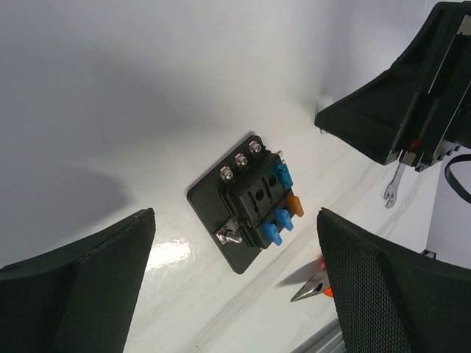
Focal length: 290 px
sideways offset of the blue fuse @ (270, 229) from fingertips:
Right by 3.0 cm.
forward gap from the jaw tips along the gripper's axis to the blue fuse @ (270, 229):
1.6 cm.
